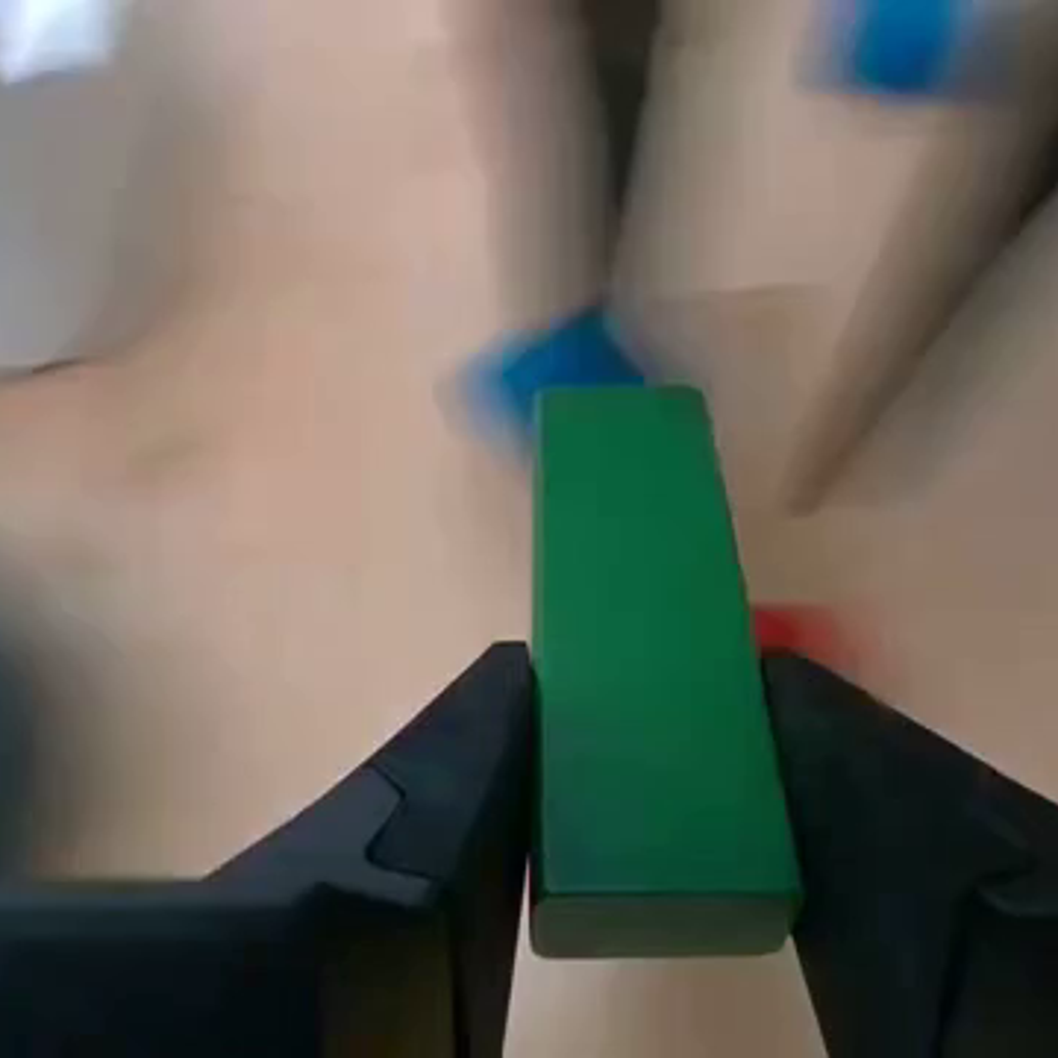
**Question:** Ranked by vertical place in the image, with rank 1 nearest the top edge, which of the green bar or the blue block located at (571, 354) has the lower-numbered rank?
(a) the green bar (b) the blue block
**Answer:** (b) the blue block

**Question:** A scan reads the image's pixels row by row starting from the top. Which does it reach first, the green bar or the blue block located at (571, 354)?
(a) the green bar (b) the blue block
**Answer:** (b) the blue block

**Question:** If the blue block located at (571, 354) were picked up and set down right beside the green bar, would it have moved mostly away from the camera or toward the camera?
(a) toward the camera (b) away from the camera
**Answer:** (a) toward the camera

